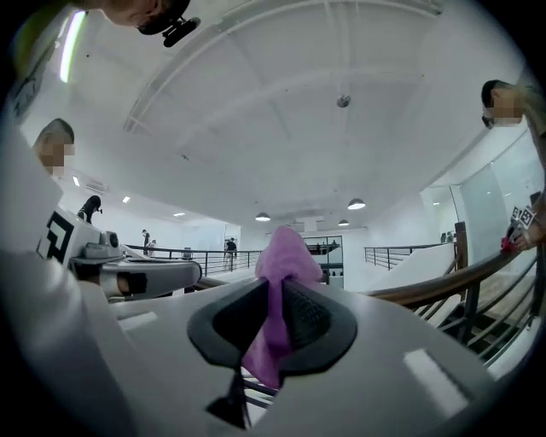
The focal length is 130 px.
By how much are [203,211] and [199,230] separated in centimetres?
381.6

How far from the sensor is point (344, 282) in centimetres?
630.5

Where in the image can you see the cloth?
(281, 257)

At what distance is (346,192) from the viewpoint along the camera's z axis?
4.952 meters

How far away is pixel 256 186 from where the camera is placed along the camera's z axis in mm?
4771

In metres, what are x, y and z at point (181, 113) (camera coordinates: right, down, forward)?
(-1.859, -1.952, 1.753)

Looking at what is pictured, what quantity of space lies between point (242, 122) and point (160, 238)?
308.63 inches

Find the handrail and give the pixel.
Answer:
[444,287]

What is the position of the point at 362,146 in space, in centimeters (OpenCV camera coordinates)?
(216.3, -173.4, 269.1)

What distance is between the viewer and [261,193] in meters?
5.248

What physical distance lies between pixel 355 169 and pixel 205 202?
193.21 inches

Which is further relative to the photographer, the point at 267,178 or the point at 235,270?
the point at 235,270

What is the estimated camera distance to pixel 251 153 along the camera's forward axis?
3.182 meters

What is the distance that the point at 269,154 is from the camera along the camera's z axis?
3.254 m

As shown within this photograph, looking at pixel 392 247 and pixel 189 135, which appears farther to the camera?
pixel 392 247

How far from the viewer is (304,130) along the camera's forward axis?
2.477 m

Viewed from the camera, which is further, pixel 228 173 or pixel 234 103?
pixel 228 173

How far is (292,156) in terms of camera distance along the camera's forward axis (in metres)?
3.279

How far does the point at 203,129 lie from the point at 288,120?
1826 mm
